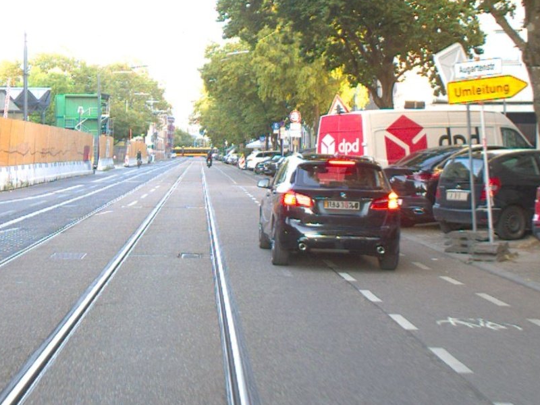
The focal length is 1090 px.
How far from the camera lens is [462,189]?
69.6ft

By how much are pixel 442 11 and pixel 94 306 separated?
21777mm

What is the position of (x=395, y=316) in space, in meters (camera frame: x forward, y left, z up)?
(10.69, -1.18, -1.04)

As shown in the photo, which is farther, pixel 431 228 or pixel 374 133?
pixel 374 133

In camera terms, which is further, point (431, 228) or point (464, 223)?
point (431, 228)

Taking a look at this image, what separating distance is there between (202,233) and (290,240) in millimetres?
5010

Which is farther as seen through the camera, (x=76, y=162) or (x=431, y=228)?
(x=76, y=162)

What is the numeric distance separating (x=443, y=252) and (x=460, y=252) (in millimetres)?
344

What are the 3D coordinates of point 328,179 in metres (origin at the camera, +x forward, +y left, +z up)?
(15.37, -0.80, 0.31)

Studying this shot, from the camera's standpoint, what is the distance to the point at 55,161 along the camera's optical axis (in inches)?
2490

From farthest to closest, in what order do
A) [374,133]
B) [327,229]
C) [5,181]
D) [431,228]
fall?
[5,181], [374,133], [431,228], [327,229]

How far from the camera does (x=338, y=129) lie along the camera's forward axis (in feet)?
84.5

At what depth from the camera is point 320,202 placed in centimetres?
1491

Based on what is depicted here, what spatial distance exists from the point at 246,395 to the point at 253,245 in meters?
11.2

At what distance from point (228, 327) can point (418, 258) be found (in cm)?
787

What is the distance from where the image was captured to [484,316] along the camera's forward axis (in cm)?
1097

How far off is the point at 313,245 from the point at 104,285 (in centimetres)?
369

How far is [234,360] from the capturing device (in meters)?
8.19

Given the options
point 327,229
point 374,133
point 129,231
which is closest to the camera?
point 327,229

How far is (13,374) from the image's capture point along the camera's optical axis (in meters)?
7.49

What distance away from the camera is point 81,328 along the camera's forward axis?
950cm

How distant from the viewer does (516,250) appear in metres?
17.5

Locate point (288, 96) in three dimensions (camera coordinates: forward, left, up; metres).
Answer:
(61.60, -1.01, 5.69)
